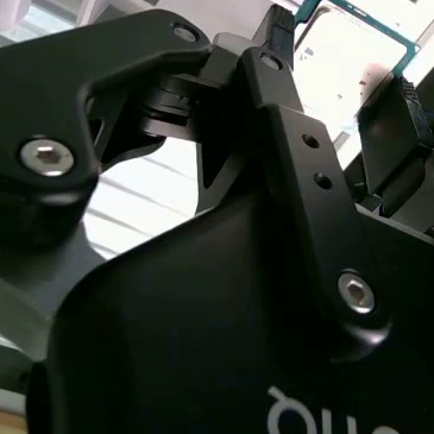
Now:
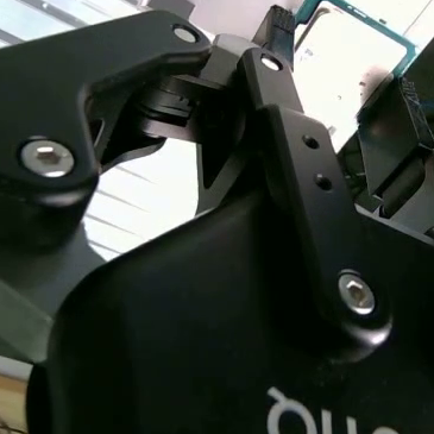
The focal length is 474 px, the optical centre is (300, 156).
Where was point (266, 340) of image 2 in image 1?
on the gripper
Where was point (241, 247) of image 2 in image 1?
on the gripper
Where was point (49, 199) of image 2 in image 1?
on the gripper
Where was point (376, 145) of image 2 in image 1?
on the gripper
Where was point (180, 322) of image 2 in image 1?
on the gripper
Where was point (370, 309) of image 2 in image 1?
on the gripper
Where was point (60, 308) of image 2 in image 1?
on the gripper
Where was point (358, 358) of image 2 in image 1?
on the gripper
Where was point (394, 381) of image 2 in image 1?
on the gripper
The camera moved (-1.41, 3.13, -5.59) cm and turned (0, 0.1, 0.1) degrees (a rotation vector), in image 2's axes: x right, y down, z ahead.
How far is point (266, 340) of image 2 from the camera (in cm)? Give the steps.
In image 1: it moves with the camera, so can't triangulate
Depth ≈ 6.4 cm
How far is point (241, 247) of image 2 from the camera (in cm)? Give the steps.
In image 1: it moves with the camera, so can't triangulate
Depth ≈ 7.4 cm
